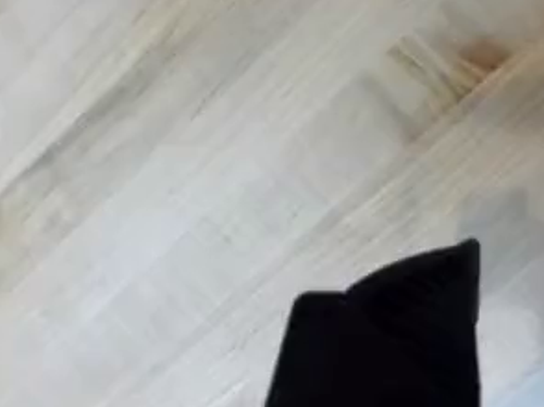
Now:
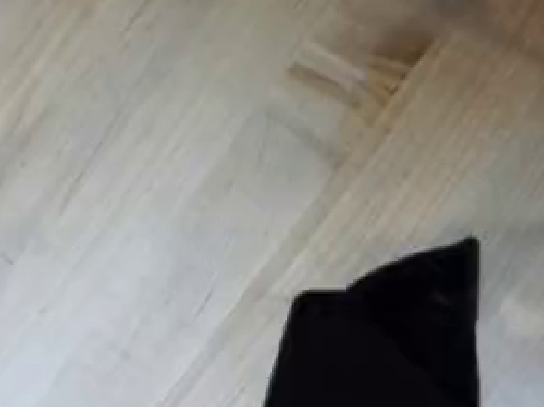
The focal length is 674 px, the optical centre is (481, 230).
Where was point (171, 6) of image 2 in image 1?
out of view
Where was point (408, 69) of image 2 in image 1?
[484, 75]
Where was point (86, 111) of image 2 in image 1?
[224, 41]
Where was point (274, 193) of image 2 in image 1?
[359, 147]
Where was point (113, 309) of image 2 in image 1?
[223, 203]
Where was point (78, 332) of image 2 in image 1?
[195, 213]
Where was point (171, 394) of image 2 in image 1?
[255, 276]
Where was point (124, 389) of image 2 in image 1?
[223, 264]
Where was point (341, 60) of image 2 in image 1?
[433, 52]
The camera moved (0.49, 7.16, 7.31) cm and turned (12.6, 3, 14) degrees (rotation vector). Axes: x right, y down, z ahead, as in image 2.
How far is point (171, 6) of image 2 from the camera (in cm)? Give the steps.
Same point in image 1: out of view, so can't triangulate
Estimated depth ≈ 30.9 cm
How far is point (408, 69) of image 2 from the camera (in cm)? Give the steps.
Same point in image 1: (484, 75)
Lens distortion: small
With the camera's turn undone = (484, 75) rotated by (-12.6, -3, -14) degrees = (430, 232)
Shift in y = 232 − 69 = 163 px
Pixels from centre = 232 − 230 = 2 px
Depth = (focal length × move down − pixels from centre × move ahead) / shift = (674 × 7.16 − 2 × 7.31) / 163 = (4825.84 − 14.62) / 163 = 4811.22 / 163 = 29.5 cm
